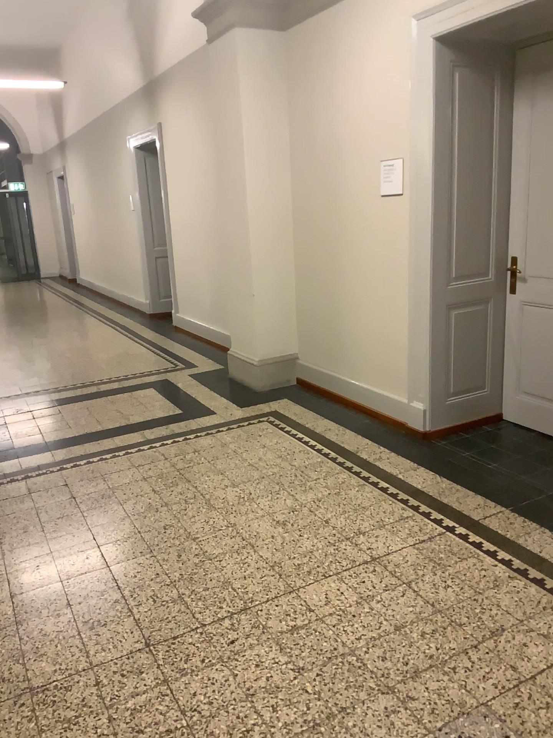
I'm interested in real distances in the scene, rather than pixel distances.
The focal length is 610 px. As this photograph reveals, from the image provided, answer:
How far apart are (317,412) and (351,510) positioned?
147cm

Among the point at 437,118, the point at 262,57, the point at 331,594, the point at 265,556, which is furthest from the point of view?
the point at 262,57

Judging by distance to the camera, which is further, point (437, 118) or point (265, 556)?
point (437, 118)

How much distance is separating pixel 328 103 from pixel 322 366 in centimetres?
195

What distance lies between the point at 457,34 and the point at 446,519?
8.34 feet

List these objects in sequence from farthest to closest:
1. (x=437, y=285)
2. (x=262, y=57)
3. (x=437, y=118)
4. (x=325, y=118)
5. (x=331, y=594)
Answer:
(x=262, y=57) > (x=325, y=118) > (x=437, y=285) > (x=437, y=118) > (x=331, y=594)

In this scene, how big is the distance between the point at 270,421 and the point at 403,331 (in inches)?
44.7

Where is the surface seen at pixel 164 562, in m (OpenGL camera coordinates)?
(-0.49, -0.89, -2.69)

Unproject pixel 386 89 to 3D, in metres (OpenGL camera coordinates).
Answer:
(0.68, 1.65, -3.73)

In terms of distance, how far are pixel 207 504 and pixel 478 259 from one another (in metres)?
2.22

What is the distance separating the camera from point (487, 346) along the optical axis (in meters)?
4.00

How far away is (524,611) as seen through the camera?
2.25m

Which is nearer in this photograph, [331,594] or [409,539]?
[331,594]

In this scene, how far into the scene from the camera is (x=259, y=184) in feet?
15.8

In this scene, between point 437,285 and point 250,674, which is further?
point 437,285

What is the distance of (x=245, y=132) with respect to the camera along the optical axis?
4.68 meters

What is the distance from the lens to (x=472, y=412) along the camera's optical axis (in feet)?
13.4

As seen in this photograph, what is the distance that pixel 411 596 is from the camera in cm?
237

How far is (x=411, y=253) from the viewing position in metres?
3.71

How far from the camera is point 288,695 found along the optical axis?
1934 mm

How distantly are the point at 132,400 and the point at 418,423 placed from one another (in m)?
2.30

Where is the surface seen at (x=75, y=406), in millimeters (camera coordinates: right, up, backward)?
(-1601, -364, -4883)

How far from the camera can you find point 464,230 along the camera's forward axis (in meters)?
3.76
